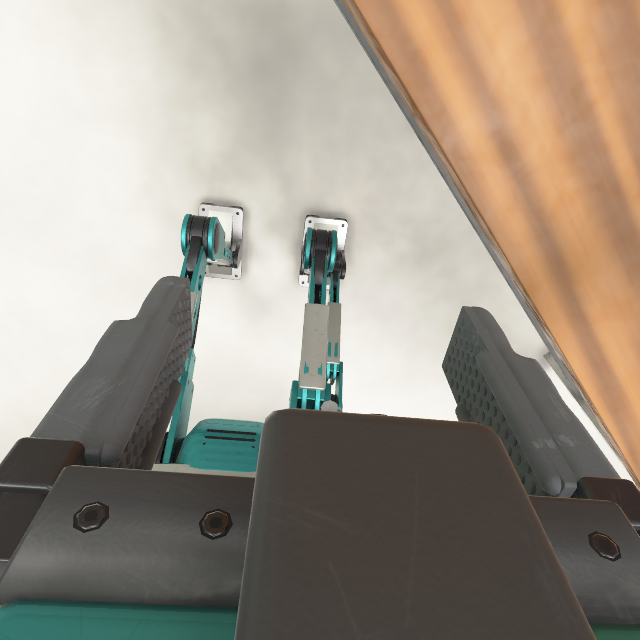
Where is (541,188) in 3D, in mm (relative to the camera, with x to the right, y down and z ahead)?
(178, -106, 348)

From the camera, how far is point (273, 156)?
1.076 meters

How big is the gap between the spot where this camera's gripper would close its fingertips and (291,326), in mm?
1193

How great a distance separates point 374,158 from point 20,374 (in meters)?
1.315

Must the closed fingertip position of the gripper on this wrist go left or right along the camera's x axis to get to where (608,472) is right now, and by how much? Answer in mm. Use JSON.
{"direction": "right", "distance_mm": 62}

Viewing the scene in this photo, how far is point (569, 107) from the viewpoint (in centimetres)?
31.6

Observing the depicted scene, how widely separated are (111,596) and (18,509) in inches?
1.20

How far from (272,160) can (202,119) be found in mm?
186

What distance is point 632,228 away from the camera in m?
0.367

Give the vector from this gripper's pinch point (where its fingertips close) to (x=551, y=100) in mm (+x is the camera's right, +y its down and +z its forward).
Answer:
(166, -161, 155)

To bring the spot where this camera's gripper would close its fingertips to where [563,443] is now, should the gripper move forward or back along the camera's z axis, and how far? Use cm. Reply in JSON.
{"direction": "back", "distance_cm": 5.8}

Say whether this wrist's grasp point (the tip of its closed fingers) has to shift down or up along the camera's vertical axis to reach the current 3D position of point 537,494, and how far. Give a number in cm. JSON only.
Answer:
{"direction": "down", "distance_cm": 3.9}

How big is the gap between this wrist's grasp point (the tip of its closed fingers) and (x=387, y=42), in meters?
0.236

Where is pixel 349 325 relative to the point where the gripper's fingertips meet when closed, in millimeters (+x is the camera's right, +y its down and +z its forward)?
(90, 15, 1191)

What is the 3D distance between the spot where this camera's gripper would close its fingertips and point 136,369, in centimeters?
7.1

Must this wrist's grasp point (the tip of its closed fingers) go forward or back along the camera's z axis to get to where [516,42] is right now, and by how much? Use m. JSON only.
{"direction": "forward", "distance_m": 0.136}

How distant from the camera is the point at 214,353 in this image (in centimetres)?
139.9

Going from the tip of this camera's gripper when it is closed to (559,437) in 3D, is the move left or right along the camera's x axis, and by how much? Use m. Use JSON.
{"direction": "right", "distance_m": 0.055}

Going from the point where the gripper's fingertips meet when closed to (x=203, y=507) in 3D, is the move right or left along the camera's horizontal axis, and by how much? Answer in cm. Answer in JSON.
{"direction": "left", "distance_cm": 1.9}

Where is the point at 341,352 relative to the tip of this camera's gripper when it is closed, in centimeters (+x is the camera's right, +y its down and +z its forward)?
(6.8, 10.4, 124.7)
